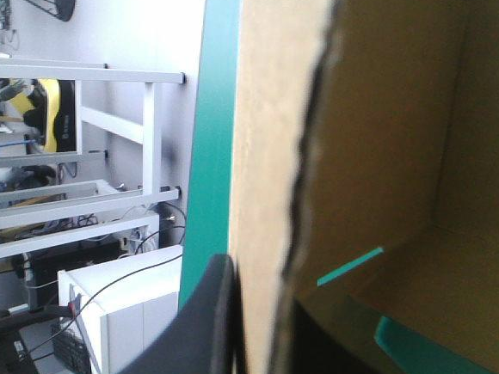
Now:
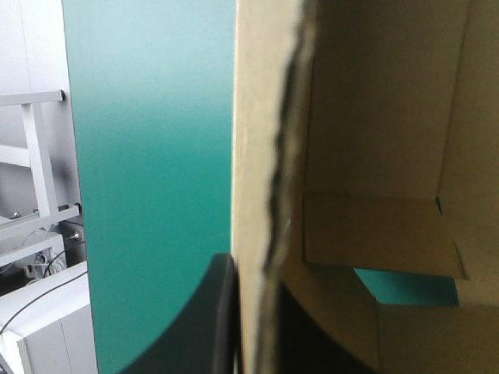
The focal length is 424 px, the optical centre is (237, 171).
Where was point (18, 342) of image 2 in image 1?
[101, 317]
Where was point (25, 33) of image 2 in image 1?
[160, 14]
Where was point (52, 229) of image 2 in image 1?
[151, 208]
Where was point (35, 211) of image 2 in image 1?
[139, 187]
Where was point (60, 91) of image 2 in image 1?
[182, 74]
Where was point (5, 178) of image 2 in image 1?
[119, 150]
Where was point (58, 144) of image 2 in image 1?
[171, 125]
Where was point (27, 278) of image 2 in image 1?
[121, 251]
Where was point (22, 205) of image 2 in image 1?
[129, 179]
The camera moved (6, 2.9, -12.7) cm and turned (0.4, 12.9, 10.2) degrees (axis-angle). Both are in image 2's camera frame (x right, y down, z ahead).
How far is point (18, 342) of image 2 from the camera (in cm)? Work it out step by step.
Match in image 1: (101, 317)
Lens distortion: small
With the camera's turn undone = (101, 317) rotated by (-0.4, -12.9, -10.2) degrees = (18, 368)
Parallax in y = 368 - 342 = 26 px
Pixels from centre = 368 - 171 = 197 px
Depth = (focal length * move down - pixels from centre * move ahead) / parallax = (424 * 2.9 - 197 * (-12.7)) / 26 = (1229.6 - (-2501.9)) / 26 = 3731.5 / 26 = 143.5 cm
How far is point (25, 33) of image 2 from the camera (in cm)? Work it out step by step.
Match in image 1: (160, 14)
Lens distortion: small
With the camera's turn undone = (160, 14) rotated by (-0.4, -12.9, -10.2) degrees = (27, 31)
Parallax in x = 27 - 25 = 2 px, too small to triangulate
Estimated depth: about 215.9 cm
